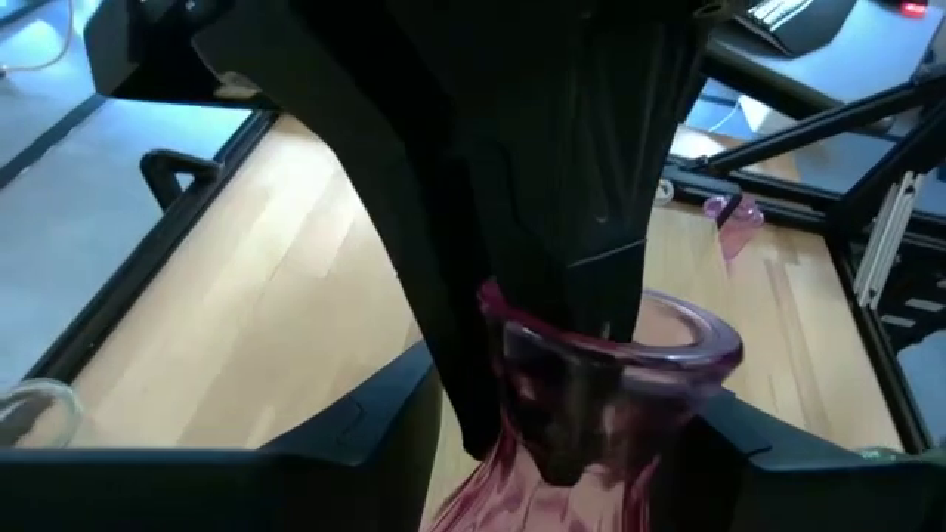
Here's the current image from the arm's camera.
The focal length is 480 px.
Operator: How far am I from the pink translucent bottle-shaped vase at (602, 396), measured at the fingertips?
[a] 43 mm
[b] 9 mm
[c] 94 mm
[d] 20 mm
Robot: a
